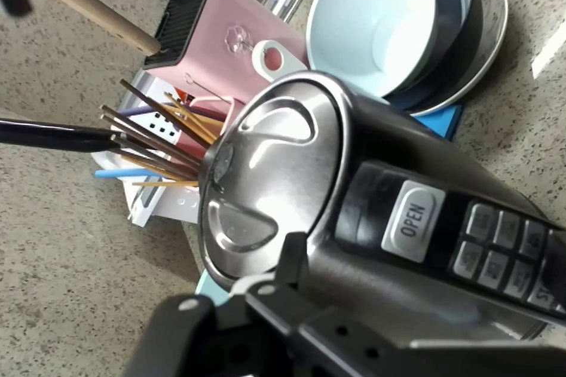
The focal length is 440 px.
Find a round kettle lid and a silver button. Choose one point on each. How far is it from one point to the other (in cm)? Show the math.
Round kettle lid: at (275, 156), depth ≈ 20.8 cm
Silver button: at (470, 253), depth ≈ 16.4 cm
Gap in the image plane ≈ 9.0 cm
Depth gap = 20.8 - 16.4 = 4.4 cm
Straight-line distance = sqrt(gap in the image plane^2 + depth gap^2) = sqrt(9.0^2 + 4.4^2) = 10.0 cm
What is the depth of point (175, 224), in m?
0.747
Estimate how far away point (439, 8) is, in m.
0.384
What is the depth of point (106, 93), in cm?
76.9
